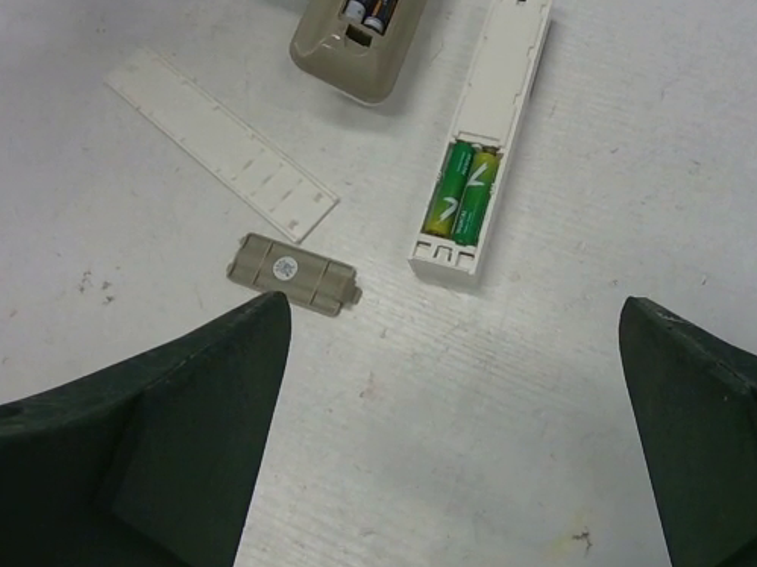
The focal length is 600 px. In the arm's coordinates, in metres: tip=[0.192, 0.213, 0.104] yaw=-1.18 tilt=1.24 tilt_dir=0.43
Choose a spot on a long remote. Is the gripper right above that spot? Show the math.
Long remote: pixel (505, 70)
Where the gripper would land: (480, 372)
Offset right in the image ≈ 0.014 m
Offset up in the image ≈ 0.133 m
Image right, in the arm's axes = (cos(yaw), sin(yaw)) = (cos(-1.18), sin(-1.18)) = (0.381, -0.925)
Image up, in the arm's axes = (-sin(yaw), cos(yaw)) = (0.925, 0.381)
Move = offset right · image right + offset up · image up = 0.014 · (0.381, -0.925) + 0.133 · (0.925, 0.381) = (0.128, 0.038) m
Target = tip + move = (0.192, 0.213) + (0.128, 0.038) = (0.320, 0.251) m
Length of the move = √(0.128² + 0.038²) = 0.134 m
Lined up (within 0.02 m)? 0.134 ≥ 0.02, so no
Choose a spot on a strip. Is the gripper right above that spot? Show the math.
Strip: pixel (222, 146)
Where the gripper would land: (480, 372)
Offset right in the image ≈ -0.128 m
Offset up in the image ≈ 0.111 m
Image right, in the arm's axes = (cos(yaw), sin(yaw)) = (cos(-1.18), sin(-1.18)) = (0.381, -0.925)
Image up, in the arm's axes = (-sin(yaw), cos(yaw)) = (0.925, 0.381)
Move = offset right · image right + offset up · image up = -0.128 · (0.381, -0.925) + 0.111 · (0.925, 0.381) = (0.054, 0.161) m
Target = tip + move = (0.192, 0.213) + (0.054, 0.161) = (0.246, 0.374) m
Length of the move = √(0.054² + 0.161²) = 0.170 m
Lined up (within 0.02 m)? 0.170 ≥ 0.02, so no
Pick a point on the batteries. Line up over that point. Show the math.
Batteries: pixel (466, 193)
Where the gripper would land: (480, 372)
Offset right in the image ≈ -0.004 m
Offset up in the image ≈ 0.072 m
Image right, in the arm's axes = (cos(yaw), sin(yaw)) = (cos(-1.18), sin(-1.18)) = (0.381, -0.925)
Image up, in the arm's axes = (-sin(yaw), cos(yaw)) = (0.925, 0.381)
Move = offset right · image right + offset up · image up = -0.004 · (0.381, -0.925) + 0.072 · (0.925, 0.381) = (0.065, 0.031) m
Target = tip + move = (0.192, 0.213) + (0.065, 0.031) = (0.257, 0.244) m
Length of the move = √(0.065² + 0.031²) = 0.072 m
Lined up to begin with (within 0.02 m)? 0.072 ≥ 0.02, so no
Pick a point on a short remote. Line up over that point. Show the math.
Short remote: pixel (378, 3)
Where the gripper would land: (480, 372)
Offset right in the image ≈ -0.043 m
Offset up in the image ≈ 0.161 m
Image right, in the arm's axes = (cos(yaw), sin(yaw)) = (cos(-1.18), sin(-1.18)) = (0.381, -0.925)
Image up, in the arm's axes = (-sin(yaw), cos(yaw)) = (0.925, 0.381)
Move = offset right · image right + offset up · image up = -0.043 · (0.381, -0.925) + 0.161 · (0.925, 0.381) = (0.133, 0.101) m
Target = tip + move = (0.192, 0.213) + (0.133, 0.101) = (0.325, 0.314) m
Length of the move = √(0.133² + 0.101²) = 0.167 m
Lined up to begin with (within 0.02 m)? 0.167 ≥ 0.02, so no
